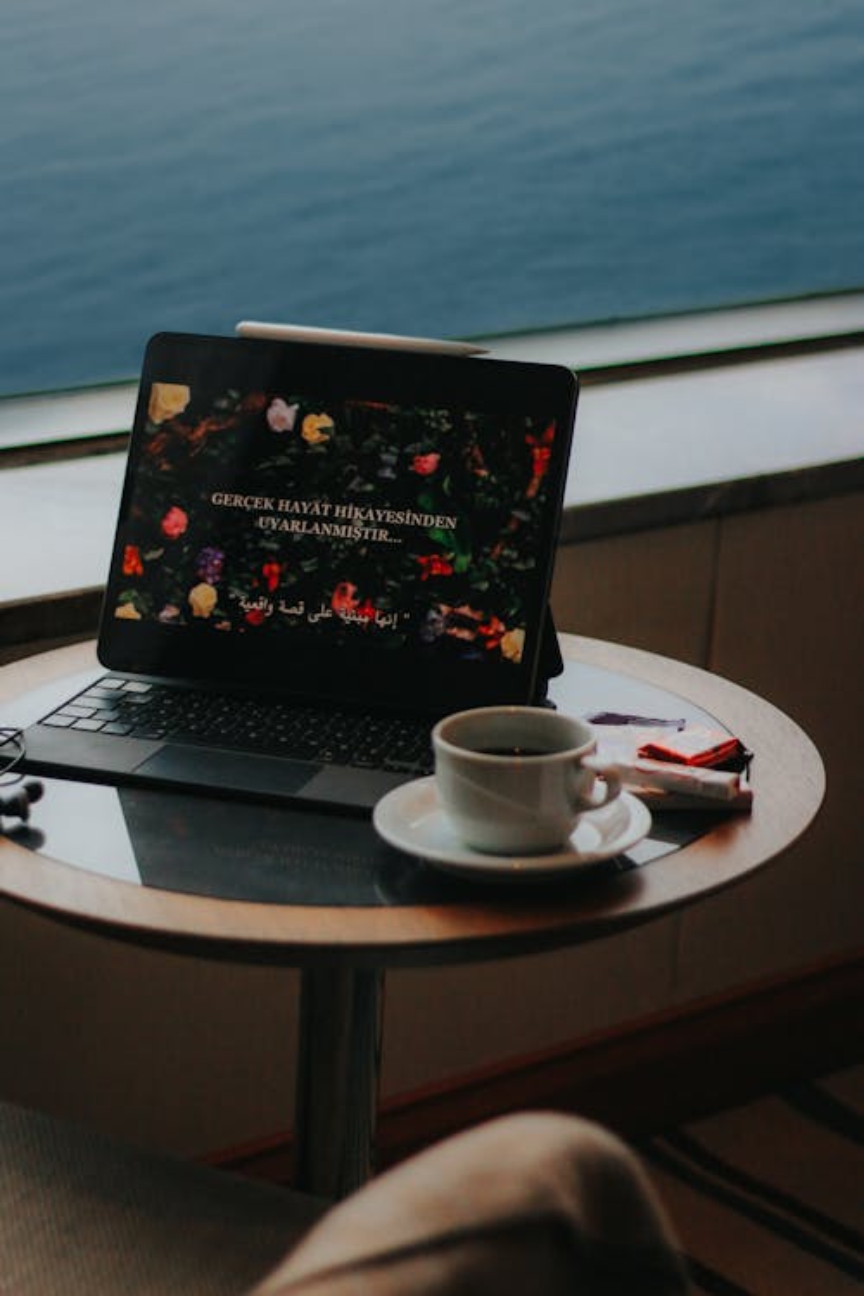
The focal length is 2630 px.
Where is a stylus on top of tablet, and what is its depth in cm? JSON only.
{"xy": [355, 337], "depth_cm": 167.8}
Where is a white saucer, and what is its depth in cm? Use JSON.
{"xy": [448, 852], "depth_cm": 144.3}
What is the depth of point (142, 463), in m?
1.709
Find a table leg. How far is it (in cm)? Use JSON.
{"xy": [337, 1079], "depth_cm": 163.5}
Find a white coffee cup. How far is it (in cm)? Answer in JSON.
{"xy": [519, 776], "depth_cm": 142.9}
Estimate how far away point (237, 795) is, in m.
1.542
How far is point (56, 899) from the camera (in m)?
1.426
